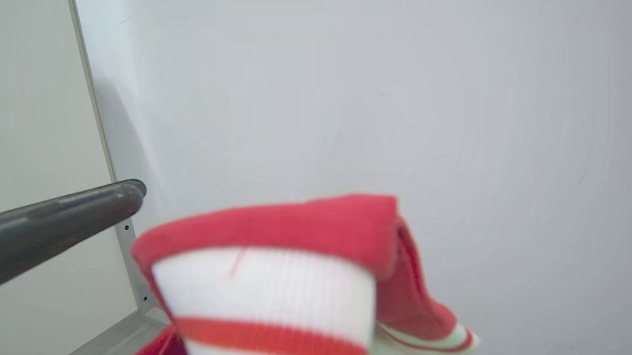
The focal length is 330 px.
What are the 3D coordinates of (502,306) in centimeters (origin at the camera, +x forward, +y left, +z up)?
(56.7, -31.6, -21.8)

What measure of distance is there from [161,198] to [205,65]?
32.0cm

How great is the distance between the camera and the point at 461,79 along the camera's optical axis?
0.532 m

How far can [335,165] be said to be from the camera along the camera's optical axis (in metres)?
0.660

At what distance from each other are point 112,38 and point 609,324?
102.9cm

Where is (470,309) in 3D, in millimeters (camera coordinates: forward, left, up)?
(595, -276, -237)

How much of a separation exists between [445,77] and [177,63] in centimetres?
51.3

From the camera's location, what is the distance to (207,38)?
28.01 inches

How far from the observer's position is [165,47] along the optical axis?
2.251 feet

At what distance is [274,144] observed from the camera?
0.720m

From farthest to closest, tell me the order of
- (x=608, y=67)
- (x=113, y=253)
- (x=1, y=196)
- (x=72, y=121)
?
1. (x=113, y=253)
2. (x=72, y=121)
3. (x=1, y=196)
4. (x=608, y=67)

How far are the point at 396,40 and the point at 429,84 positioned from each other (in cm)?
8.8

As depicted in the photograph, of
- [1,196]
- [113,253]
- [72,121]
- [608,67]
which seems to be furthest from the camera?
[113,253]

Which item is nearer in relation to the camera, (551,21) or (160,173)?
(551,21)

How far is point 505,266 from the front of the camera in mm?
553

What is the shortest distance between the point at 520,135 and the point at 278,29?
44.8cm

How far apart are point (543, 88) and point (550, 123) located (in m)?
0.048

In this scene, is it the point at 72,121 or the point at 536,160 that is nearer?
the point at 536,160

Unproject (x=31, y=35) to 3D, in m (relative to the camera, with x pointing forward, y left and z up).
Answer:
(0.501, 0.463, 0.237)

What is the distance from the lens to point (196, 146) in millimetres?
731

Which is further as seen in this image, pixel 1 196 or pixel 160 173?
pixel 160 173

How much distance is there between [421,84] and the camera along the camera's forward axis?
1.832 feet

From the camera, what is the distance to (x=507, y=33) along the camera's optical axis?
0.494 m
